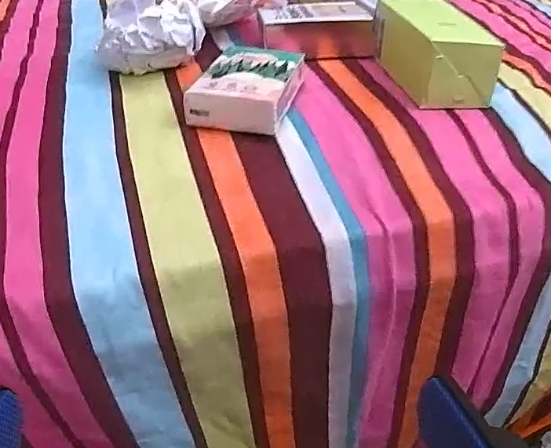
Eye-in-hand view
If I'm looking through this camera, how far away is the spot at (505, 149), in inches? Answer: 10.9 in
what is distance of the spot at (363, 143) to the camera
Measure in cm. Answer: 26.5 cm
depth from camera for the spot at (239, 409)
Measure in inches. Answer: 10.1 in
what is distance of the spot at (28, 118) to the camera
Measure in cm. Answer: 28.1 cm
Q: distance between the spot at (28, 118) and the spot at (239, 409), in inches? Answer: 8.9 in
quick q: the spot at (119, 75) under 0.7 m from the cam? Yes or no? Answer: yes
